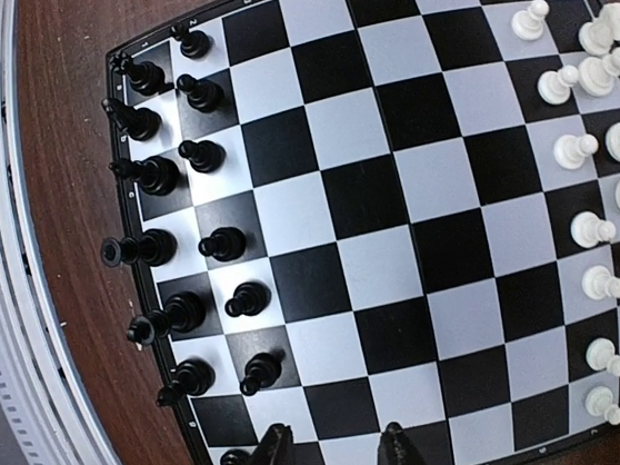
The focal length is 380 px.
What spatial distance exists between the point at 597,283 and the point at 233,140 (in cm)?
18.0

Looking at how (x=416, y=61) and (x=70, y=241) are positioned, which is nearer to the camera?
(x=416, y=61)

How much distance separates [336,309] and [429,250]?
48mm

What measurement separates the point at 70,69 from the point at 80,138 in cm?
5.7

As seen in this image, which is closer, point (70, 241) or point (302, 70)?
point (302, 70)

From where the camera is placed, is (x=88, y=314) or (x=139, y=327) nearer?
(x=139, y=327)

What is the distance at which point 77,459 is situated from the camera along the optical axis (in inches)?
8.76

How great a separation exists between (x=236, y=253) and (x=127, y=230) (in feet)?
0.220

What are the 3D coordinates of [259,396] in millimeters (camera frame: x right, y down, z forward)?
(-25, 80, 172)

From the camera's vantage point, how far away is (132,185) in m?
0.183

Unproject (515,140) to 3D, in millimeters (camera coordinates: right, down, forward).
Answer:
(90, -41, 147)

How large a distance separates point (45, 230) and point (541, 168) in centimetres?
29.8

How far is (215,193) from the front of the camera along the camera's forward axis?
17.3 cm

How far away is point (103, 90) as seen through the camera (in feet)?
0.676

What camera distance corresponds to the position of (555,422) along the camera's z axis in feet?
0.473

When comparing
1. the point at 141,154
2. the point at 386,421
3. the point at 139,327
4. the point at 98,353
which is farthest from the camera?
the point at 98,353

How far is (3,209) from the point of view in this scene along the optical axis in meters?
0.227

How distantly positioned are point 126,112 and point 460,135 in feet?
0.506

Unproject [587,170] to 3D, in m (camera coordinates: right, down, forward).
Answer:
(0.127, -0.029, 0.140)

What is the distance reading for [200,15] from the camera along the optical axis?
0.175 meters

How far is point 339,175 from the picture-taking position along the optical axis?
16.2cm

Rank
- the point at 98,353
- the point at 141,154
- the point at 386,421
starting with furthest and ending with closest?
the point at 98,353 → the point at 141,154 → the point at 386,421

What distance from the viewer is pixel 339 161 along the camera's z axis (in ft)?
0.531
